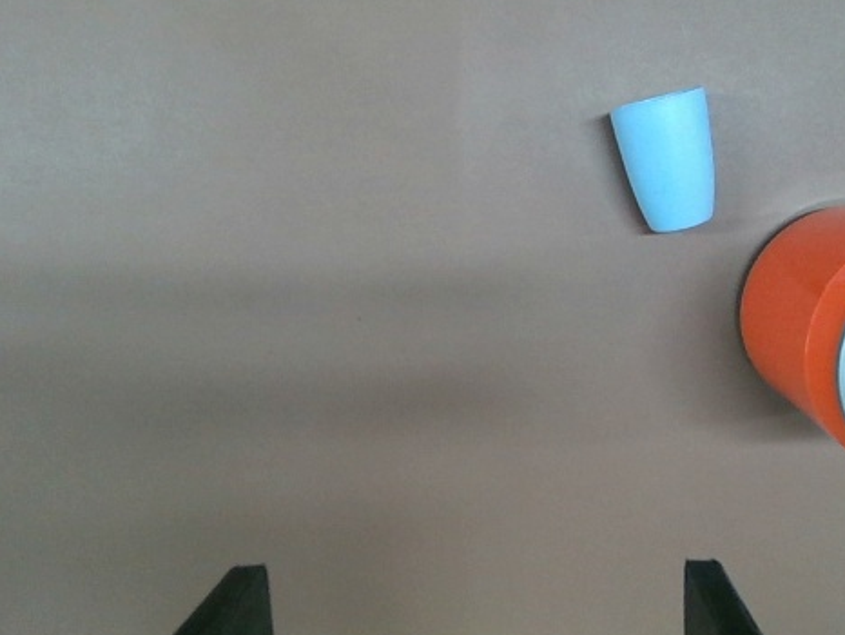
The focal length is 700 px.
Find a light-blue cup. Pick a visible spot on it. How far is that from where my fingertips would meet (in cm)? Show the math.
Where the fingertips would meet: at (478, 572), depth ≈ 16.4 cm
Light-blue cup: at (662, 131), depth ≈ 54.4 cm
Forward = object depth - fingertip depth = 54.4 - 16.4 = 38.0 cm
Right of the fingertips ≈ 11.8 cm
Down from the fingertips ≈ -20.3 cm
Distance = √(forward² + right² + down²) = √(38.0² + 11.8² + (-20.3)²) = 44.7 cm
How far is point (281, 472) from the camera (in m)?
0.687
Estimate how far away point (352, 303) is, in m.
0.649
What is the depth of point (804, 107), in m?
0.599
